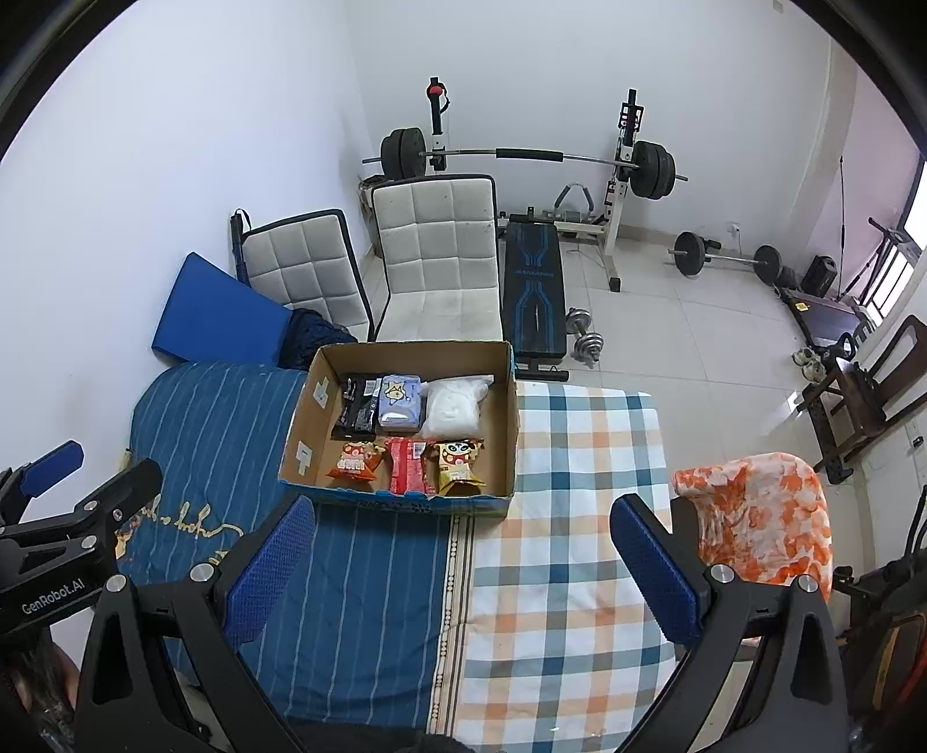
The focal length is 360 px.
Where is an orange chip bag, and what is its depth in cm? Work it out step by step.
Position in the image: (358, 461)
Edge pixels: (354, 479), (357, 442)
Span in the image = √((357 - 354)² + (479 - 442)²) = 37 px
True span ≈ 5.6 cm
Distance = focal length · true span / span in the image = 360 · 5.6 / 37 = 54.5 cm
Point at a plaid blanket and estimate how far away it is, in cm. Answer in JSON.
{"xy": [555, 657], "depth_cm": 38.4}
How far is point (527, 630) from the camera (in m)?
0.41
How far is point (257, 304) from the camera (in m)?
0.95
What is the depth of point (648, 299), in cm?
174.2
